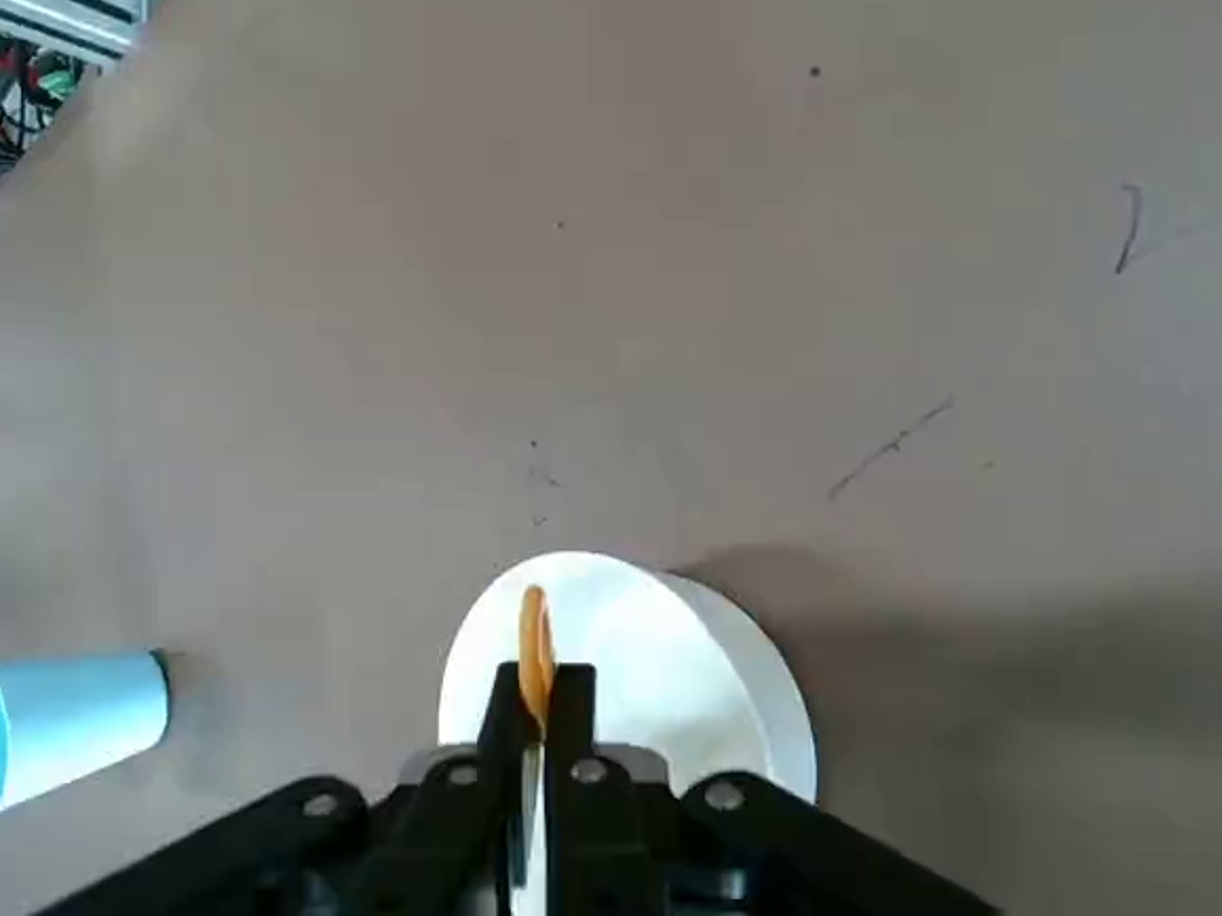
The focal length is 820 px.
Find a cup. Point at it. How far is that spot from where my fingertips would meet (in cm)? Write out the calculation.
Where the fingertips would meet: at (553, 699), depth: about 15.6 cm
Cup: at (43, 720), depth: about 41.9 cm
Forward = object depth - fingertip depth = 41.9 - 15.6 = 26.3 cm
Right of the fingertips: about -27.8 cm
Down from the fingertips: about 10.5 cm
Total distance = sqrt(forward^2 + right^2 + down^2) = sqrt(26.3^2 + (-27.8)^2 + 10.5^2) = 39.7 cm
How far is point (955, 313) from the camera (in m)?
0.212
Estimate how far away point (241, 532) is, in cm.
43.5
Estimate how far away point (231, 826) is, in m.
0.098
